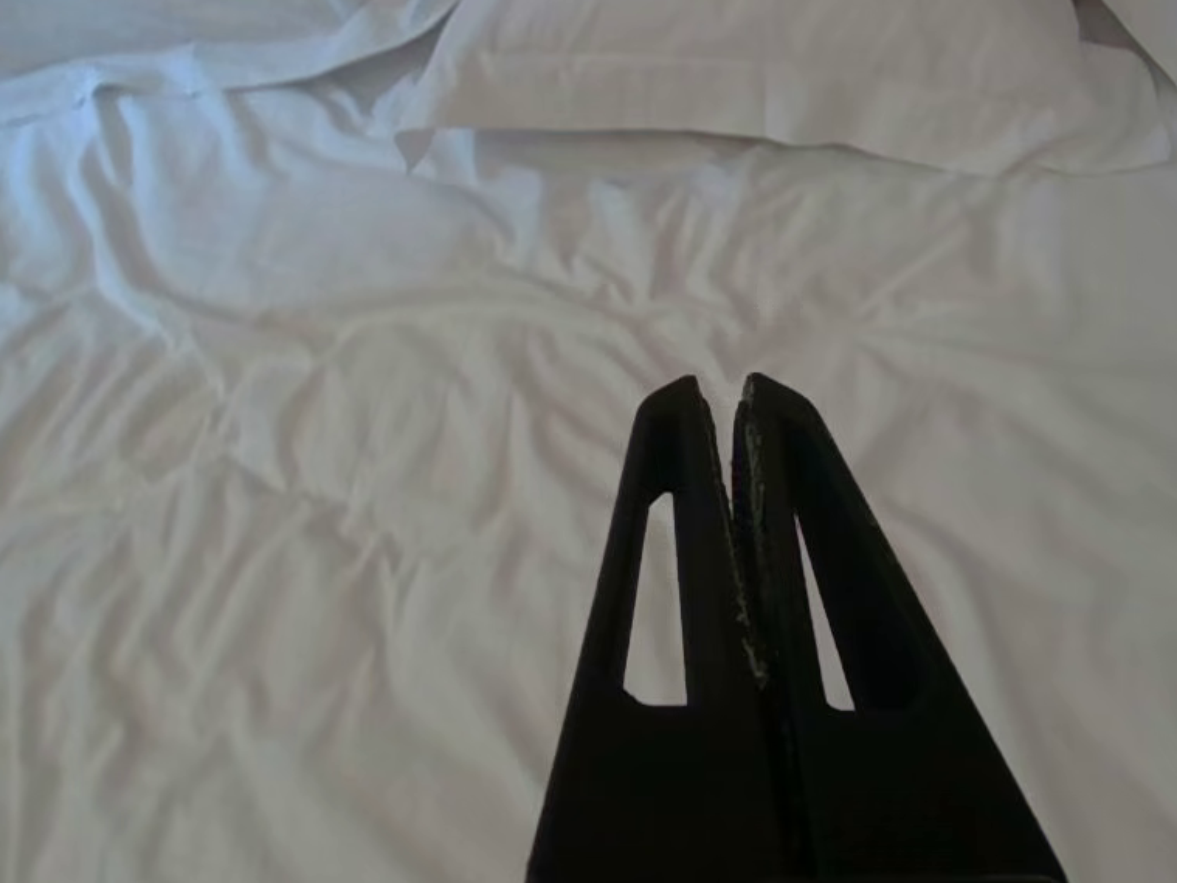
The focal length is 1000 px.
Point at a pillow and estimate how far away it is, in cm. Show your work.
Position in the image: (802, 16)
Edge pixels: (444, 30), (1076, 30)
Size in the image = 1076 - 444 = 632 px
Real size: about 40.2 cm
Distance from the camera = focal length * real size / size in the image = 1000 * 40.2 / 632 = 63.6 cm
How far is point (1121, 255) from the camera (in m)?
0.582
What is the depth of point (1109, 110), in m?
0.637
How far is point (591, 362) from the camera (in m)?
0.577
